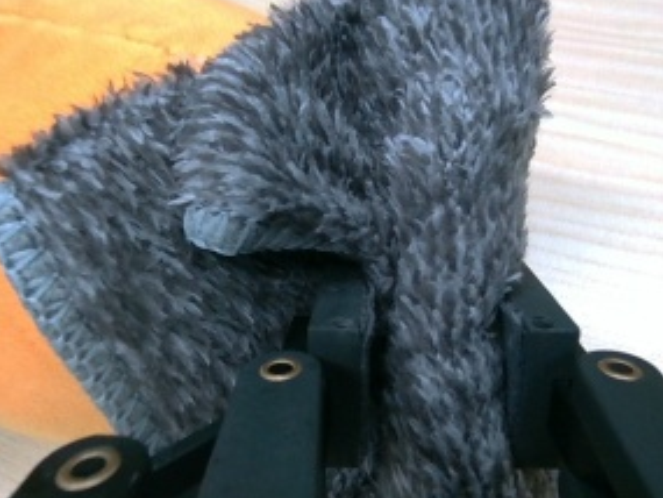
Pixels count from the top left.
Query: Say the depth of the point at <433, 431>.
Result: 76 mm.
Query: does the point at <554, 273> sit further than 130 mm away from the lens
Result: Yep.
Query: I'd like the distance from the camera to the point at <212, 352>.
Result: 95 mm.
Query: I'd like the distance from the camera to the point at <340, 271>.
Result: 94 mm.
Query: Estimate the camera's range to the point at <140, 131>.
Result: 96 mm.
